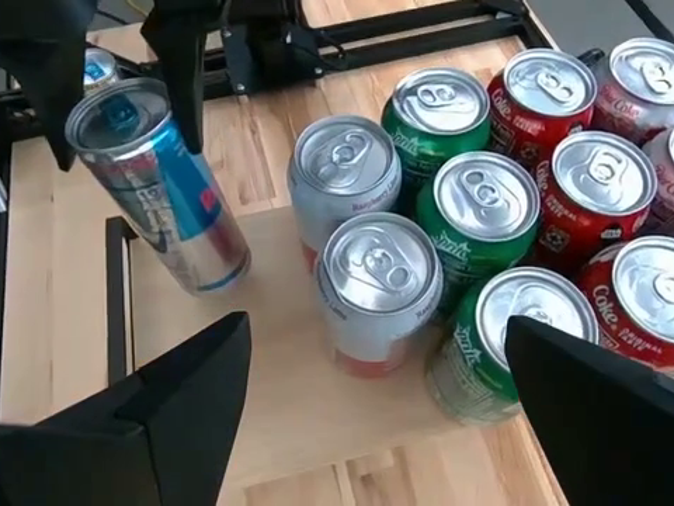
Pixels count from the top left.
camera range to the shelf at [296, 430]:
30 centimetres
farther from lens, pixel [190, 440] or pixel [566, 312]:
pixel [566, 312]
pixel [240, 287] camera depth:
34 centimetres
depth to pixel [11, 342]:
48 centimetres
